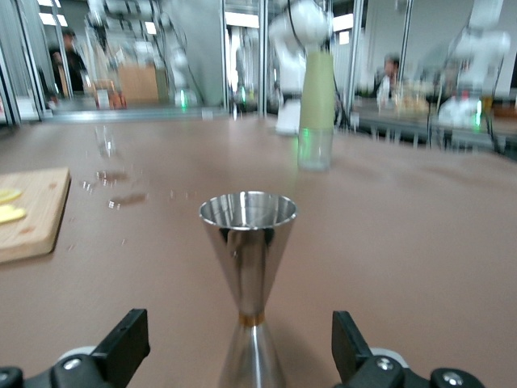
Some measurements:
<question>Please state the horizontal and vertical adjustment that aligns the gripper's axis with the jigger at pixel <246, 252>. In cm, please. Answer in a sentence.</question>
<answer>Lining up the fingers on the jigger at pixel <246, 252> means moving them 0.3 centimetres right and 3.3 centimetres up.</answer>
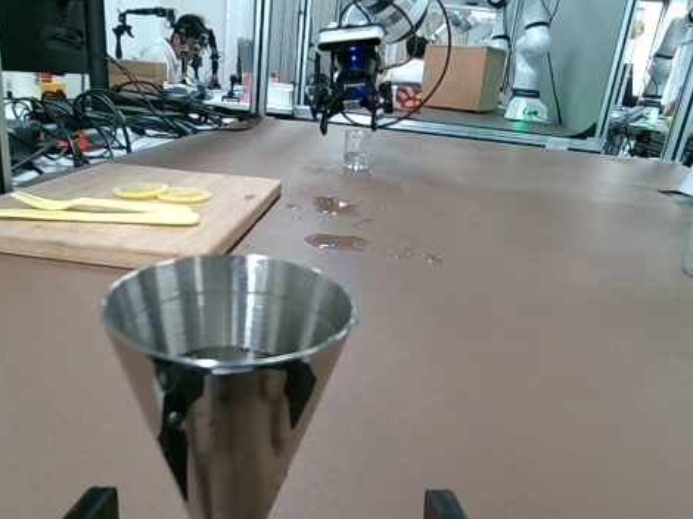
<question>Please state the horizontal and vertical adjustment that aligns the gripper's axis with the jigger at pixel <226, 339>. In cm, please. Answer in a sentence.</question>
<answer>Lining up the fingers on the jigger at pixel <226, 339> means moving them 0.8 centimetres left and 5.4 centimetres up.</answer>
